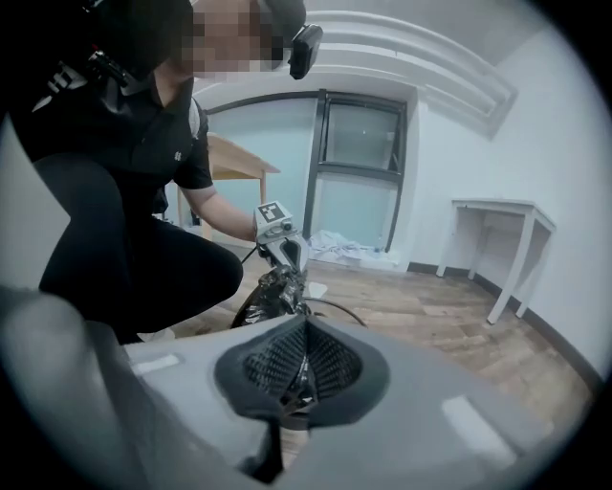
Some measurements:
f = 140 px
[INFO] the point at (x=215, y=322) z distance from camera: 50 cm
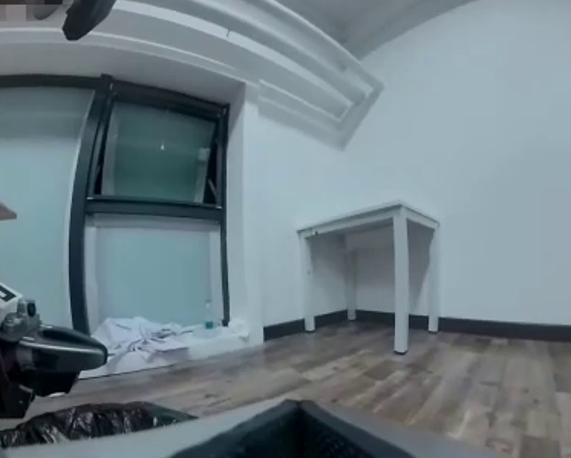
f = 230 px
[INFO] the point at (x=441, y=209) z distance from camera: 146 cm
